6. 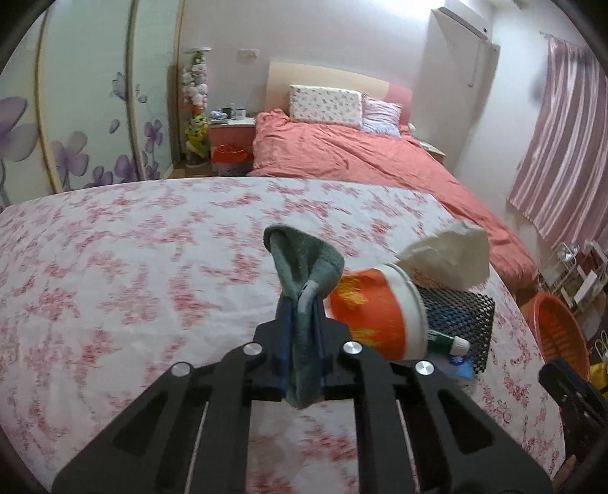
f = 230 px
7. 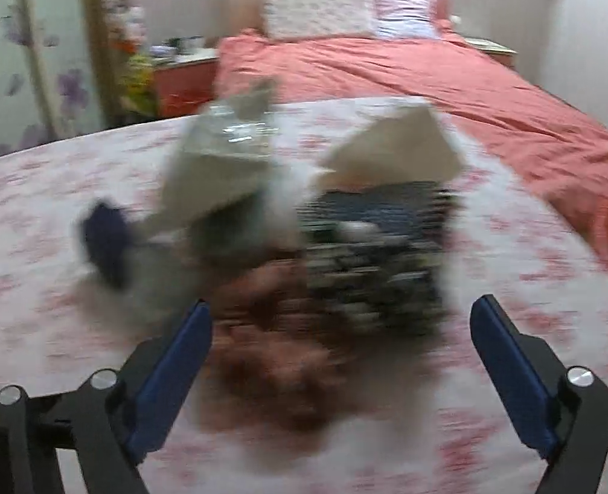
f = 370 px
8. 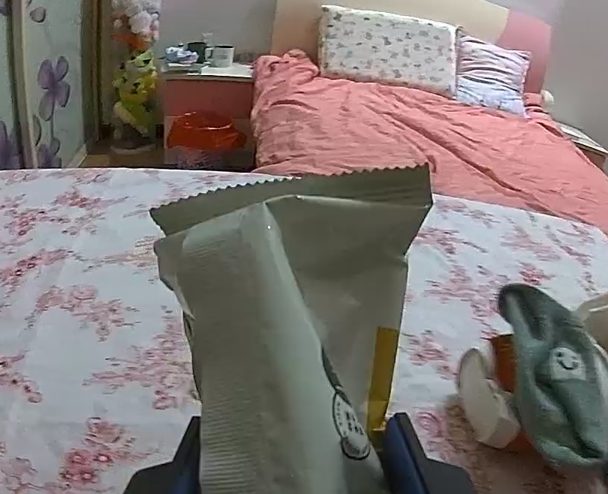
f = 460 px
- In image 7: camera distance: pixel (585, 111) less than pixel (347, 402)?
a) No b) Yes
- a
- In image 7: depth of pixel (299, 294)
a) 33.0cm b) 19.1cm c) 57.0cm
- b
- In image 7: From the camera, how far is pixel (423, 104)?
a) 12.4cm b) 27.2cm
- b
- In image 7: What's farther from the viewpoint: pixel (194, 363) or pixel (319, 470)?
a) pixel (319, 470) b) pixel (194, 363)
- a
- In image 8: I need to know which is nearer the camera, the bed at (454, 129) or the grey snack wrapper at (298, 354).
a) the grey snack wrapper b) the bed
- a
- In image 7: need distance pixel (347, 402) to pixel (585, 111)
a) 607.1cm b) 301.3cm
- b
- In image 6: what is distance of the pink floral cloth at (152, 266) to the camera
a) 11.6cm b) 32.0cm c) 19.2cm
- c
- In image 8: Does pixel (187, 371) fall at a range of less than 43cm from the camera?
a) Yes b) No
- a
